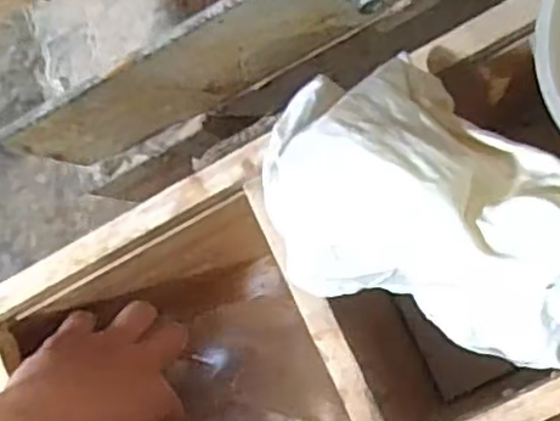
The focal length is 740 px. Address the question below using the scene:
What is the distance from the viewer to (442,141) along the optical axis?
0.969 feet

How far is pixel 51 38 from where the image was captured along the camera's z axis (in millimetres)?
451

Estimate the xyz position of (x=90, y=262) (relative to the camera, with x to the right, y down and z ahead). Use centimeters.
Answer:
(-9.7, 2.9, 42.9)

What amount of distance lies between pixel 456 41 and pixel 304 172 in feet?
0.367

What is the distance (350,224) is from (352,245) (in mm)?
12

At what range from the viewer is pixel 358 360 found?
0.375m

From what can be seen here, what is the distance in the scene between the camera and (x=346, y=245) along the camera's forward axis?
0.315 meters

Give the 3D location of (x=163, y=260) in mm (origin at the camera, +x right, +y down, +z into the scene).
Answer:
(-71, 34, 508)

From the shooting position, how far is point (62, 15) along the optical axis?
1.475ft

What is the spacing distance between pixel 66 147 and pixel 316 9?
139 millimetres

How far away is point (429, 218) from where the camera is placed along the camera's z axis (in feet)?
0.910

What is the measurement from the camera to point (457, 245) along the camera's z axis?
0.889 feet

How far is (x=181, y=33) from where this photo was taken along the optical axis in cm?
33.3

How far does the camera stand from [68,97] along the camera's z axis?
1.149ft

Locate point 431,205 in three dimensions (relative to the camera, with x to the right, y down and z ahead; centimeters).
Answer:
(5.7, -0.2, 27.4)
